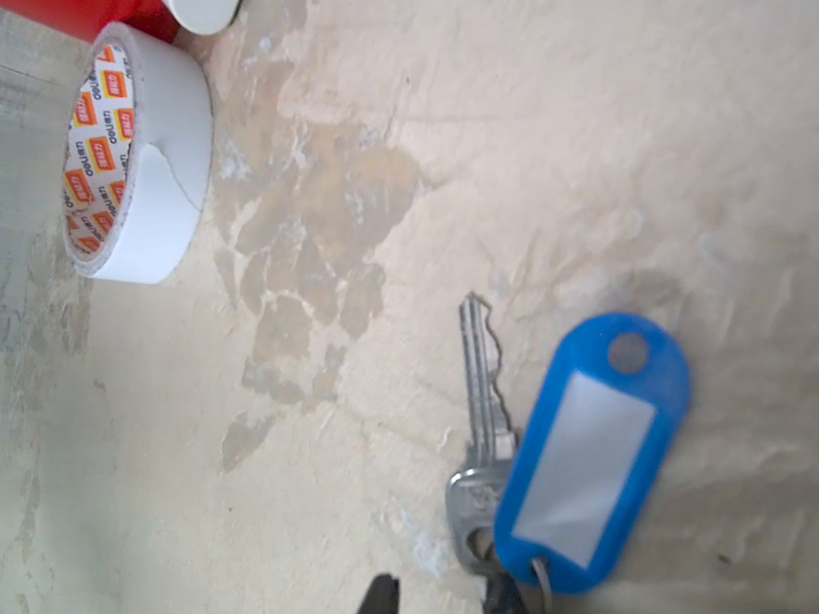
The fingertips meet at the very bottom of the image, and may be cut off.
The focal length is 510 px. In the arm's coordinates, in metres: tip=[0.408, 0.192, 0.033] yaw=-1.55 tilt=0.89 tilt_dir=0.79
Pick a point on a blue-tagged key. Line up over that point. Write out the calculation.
Blue-tagged key: pixel (482, 421)
Where the gripper would land: (483, 585)
Gap right in the image ~ 0.002 m
Gap up in the image ~ 0.032 m
Image right, in the arm's axes = (cos(yaw), sin(yaw)) = (cos(-1.55), sin(-1.55)) = (0.021, -1.000)
Image up, in the arm's axes = (-sin(yaw), cos(yaw)) = (1.000, 0.021)
Move = gap right * image right + gap up * image up = 0.002 * (0.021, -1.000) + 0.032 * (1.000, 0.021) = (0.032, -0.001) m
Goal = tip + move = (0.408, 0.192) + (0.032, -0.001) = (0.440, 0.191) m
Length of the move = sqrt(0.032**2 + (-0.001)**2) = 0.032 m
Already lined up (within 0.02 m)? 0.032 >= 0.02, so no
